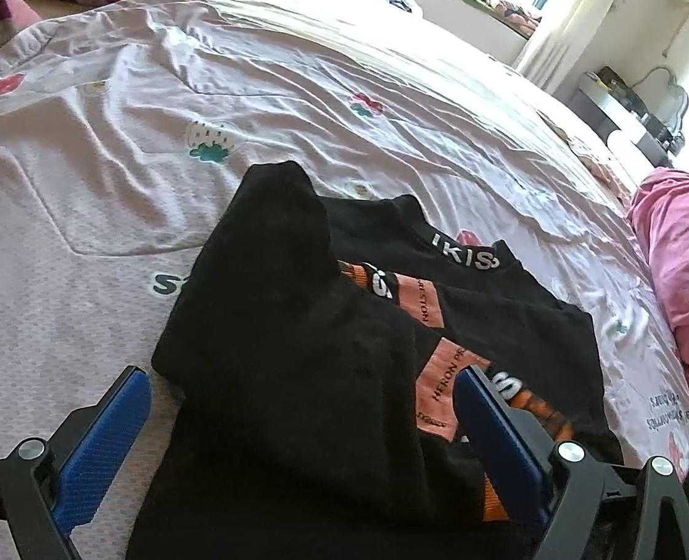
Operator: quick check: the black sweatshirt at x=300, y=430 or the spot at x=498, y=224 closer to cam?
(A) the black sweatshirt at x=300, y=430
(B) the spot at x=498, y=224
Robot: (A) the black sweatshirt at x=300, y=430
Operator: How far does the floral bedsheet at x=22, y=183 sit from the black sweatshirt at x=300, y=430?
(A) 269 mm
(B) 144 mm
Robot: (A) 269 mm
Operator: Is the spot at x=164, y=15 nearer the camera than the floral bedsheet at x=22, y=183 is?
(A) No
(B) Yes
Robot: (A) No
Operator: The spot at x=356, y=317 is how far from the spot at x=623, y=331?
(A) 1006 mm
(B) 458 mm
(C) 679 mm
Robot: (B) 458 mm
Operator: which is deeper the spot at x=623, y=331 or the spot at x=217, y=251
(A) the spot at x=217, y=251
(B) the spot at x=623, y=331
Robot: (B) the spot at x=623, y=331
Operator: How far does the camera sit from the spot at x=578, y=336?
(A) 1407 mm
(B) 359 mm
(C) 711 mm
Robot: (B) 359 mm
